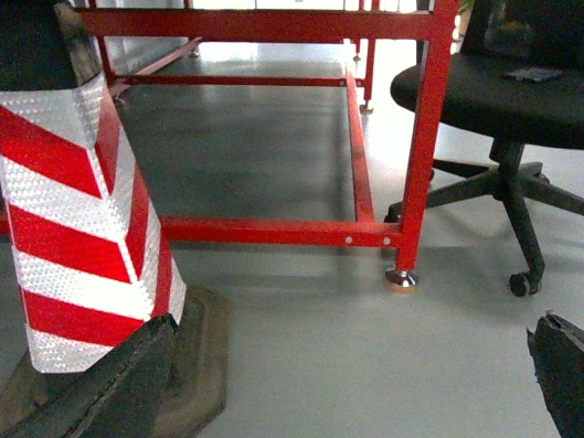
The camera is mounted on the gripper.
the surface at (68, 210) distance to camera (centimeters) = 59.2
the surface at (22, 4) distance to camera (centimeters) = 50.4
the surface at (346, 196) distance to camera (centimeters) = 139.5
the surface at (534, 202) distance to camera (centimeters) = 136.1
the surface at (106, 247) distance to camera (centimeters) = 61.8
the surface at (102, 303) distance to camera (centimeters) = 65.0
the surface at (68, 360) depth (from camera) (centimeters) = 67.8
